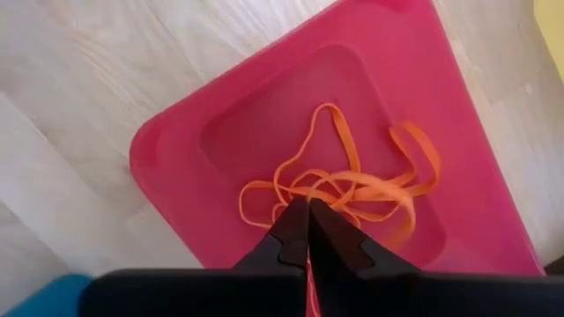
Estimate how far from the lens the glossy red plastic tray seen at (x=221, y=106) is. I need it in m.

0.167 m.

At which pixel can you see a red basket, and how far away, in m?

(x=221, y=124), 0.170 m

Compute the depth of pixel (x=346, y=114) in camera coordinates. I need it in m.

0.174 m.

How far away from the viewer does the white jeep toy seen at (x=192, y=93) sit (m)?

I can't see the white jeep toy here.

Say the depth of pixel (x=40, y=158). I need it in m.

0.167 m.

